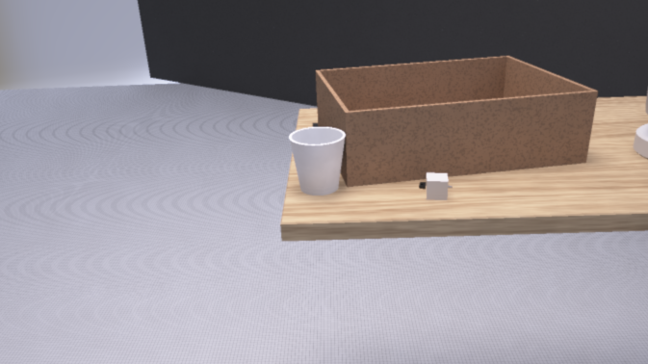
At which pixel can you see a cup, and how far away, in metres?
(318, 159), 0.801 metres

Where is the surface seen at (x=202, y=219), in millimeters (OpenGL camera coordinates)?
(-614, -187, -2782)

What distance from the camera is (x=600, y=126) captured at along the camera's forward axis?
107.6cm

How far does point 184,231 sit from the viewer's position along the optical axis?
8.749ft

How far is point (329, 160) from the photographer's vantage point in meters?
0.807

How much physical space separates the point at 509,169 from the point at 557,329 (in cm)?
125.3

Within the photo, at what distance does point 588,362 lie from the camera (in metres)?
1.761

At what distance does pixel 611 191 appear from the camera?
81.1cm

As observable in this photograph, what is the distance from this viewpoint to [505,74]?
3.751 feet

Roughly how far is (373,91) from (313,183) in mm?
360

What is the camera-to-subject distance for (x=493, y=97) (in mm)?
1159

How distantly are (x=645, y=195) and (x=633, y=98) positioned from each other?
1.779ft

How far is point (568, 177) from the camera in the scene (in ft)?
2.824

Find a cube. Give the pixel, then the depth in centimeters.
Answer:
(436, 187), 79.7 centimeters

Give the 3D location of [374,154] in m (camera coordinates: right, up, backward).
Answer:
(0.076, 0.042, -0.844)
